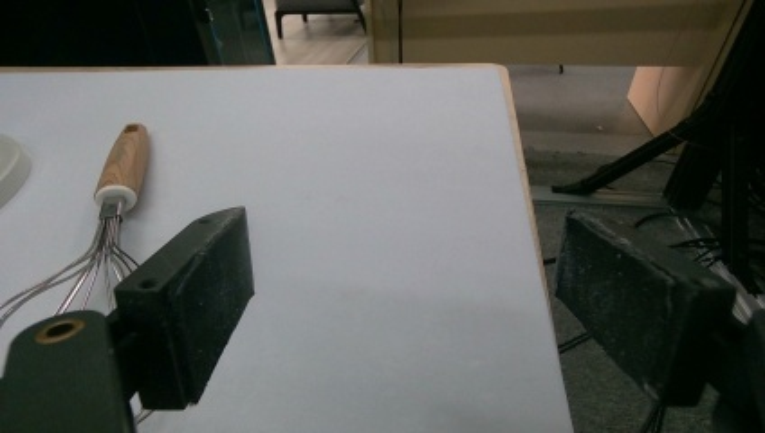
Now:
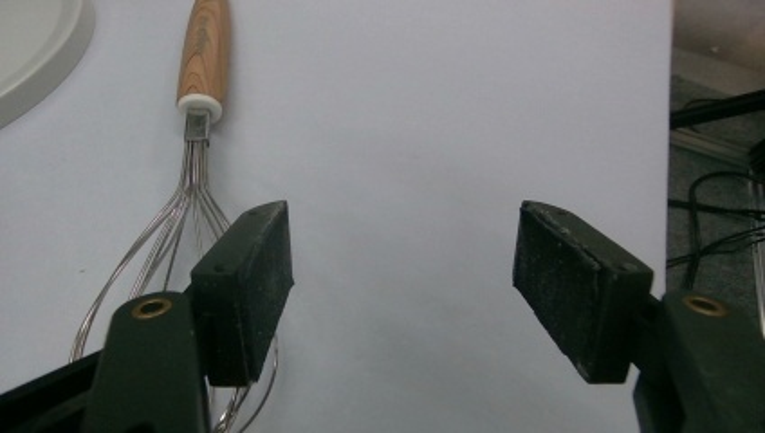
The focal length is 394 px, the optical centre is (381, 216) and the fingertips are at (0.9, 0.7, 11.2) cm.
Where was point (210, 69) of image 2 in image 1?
[125, 169]
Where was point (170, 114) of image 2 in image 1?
[89, 213]
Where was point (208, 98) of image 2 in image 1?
[122, 187]
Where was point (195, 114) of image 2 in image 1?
[110, 203]
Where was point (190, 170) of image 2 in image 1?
[102, 235]
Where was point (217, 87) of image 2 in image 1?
[131, 180]
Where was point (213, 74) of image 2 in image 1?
[128, 172]
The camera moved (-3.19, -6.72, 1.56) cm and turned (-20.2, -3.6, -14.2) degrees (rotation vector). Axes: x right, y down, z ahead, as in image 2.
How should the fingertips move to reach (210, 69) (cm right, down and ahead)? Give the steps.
Match in image 1: (125, 169)
Lens distortion: small
Without the rotation = (125, 169) rotated by (20.2, 3.6, 14.2) degrees = (165, -47)
Disparity in y = -47 - 69 = -116 px
Pixels from centre = -47 - 216 = -263 px
Depth = (focal length × move down - pixels from centre × move ahead) / disparity = (394 × (-6.72) - (-263) × 1.56) / (-116) = (-2647.68 - (-410.28)) / (-116) = -2237.4 / (-116) = 19.3 cm
Right of the camera ≈ -8.5 cm
Down from the camera ≈ -7.3 cm
Offset = (right, down, depth) - fingertips = (-8.5, -7.3, 19.3) - (0.9, 0.7, 11.2) = (-9.4, -8.0, 8.1) cm
If I closed now, would that point be between the fingertips? no
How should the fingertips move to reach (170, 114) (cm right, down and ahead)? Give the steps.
Match in image 1: (89, 213)
Lens distortion: small
Without the rotation = (89, 213) rotated by (20.2, 3.6, 14.2) degrees = (127, -3)
Disparity in y = -3 - 114 = -117 px
Pixels from centre = -3 - 216 = -219 px
Depth = (focal length × move down - pixels from centre × move ahead) / disparity = (394 × (-6.72) - (-219) × 1.56) / (-117) = (-2647.68 - (-341.64)) / (-117) = -2306.04 / (-117) = 19.7 cm
Right of the camera ≈ -10.7 cm
Down from the camera ≈ -5.1 cm
Offset = (right, down, depth) - fingertips = (-10.7, -5.1, 19.7) - (0.9, 0.7, 11.2) = (-11.6, -5.8, 8.5) cm
If I closed now, would that point be between the fingertips? no
